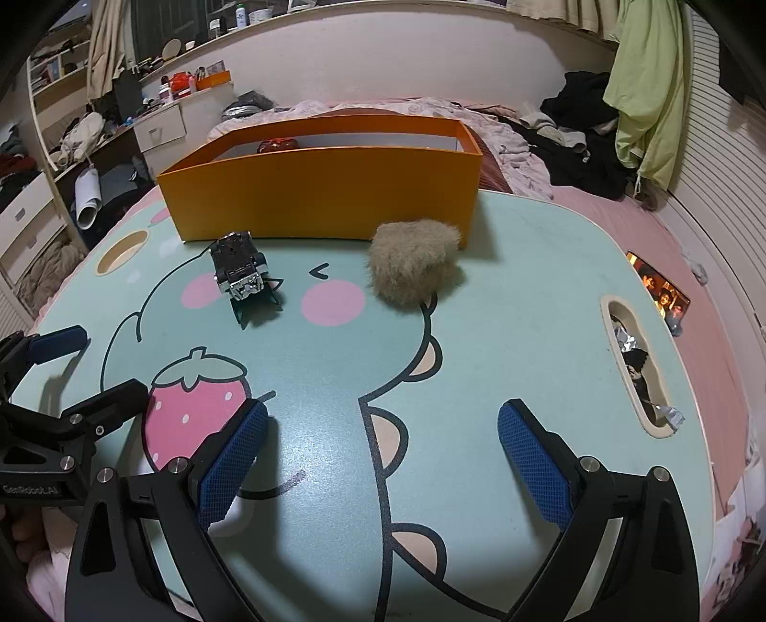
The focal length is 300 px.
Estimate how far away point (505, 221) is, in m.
0.212
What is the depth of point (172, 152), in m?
0.917
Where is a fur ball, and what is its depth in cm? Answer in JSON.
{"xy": [414, 268], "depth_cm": 13.9}
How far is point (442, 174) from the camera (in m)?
0.147
